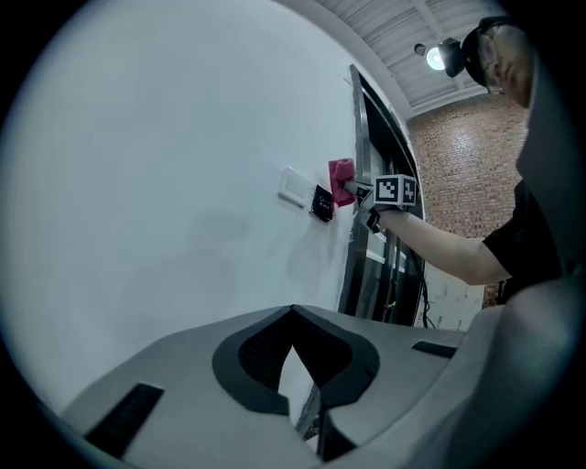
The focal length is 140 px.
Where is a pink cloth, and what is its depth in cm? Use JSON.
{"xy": [342, 171], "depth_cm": 36.9}
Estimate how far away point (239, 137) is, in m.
0.274
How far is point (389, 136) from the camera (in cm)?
113.8
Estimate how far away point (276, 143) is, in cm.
33.1
